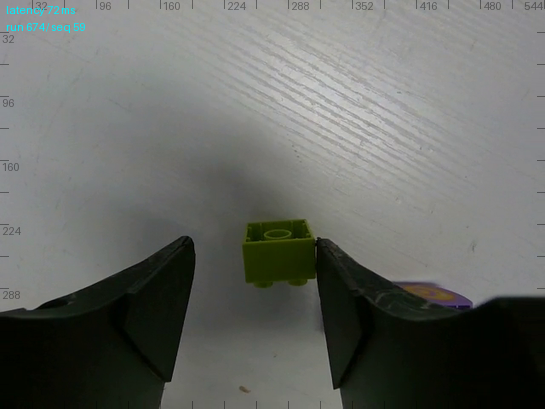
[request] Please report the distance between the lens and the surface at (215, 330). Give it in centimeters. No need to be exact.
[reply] about 19 centimetres
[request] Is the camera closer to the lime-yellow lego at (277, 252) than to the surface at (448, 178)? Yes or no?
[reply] yes
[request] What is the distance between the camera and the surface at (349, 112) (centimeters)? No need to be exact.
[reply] about 16 centimetres
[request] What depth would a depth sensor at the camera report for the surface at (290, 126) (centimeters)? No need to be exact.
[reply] about 16 centimetres
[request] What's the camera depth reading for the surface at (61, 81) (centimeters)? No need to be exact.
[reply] about 16 centimetres
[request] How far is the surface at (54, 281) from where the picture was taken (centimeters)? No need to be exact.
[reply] about 18 centimetres
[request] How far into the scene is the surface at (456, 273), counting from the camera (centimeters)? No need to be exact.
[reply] about 18 centimetres
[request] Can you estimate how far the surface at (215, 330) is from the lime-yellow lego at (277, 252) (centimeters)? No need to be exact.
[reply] about 7 centimetres
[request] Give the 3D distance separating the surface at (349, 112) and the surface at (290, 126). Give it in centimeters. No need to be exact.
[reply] about 3 centimetres
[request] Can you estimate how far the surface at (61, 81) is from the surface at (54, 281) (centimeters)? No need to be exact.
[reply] about 11 centimetres
